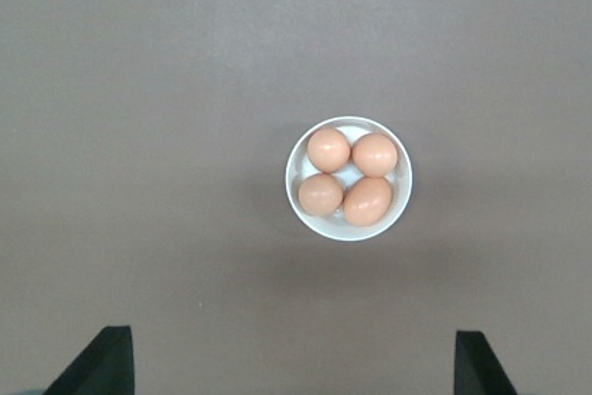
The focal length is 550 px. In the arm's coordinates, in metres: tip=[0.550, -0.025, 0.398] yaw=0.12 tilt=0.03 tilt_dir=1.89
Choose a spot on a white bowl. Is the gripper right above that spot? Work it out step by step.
White bowl: at (299, 170)
Where the gripper would land: (322, 173)
Error right in the image ≈ -0.023 m
Error up in the image ≈ 0.000 m
Image right, in the arm's axes = (cos(yaw), sin(yaw)) = (cos(0.12), sin(0.12)) = (0.993, 0.120)
Image up, in the arm's axes = (-sin(yaw), cos(yaw)) = (-0.120, 0.993)
Move = error right · image right + error up · image up = -0.023 · (0.993, 0.120) + 0.000 · (-0.120, 0.993) = (-0.023, -0.003) m
New position = tip + move = (0.550, -0.025) + (-0.023, -0.003) = (0.527, -0.028) m
Distance to move = √((-0.023)² + (-0.003)²) = 0.023 m
Lined up (within 0.02 m)? 0.023 ≥ 0.02, so no
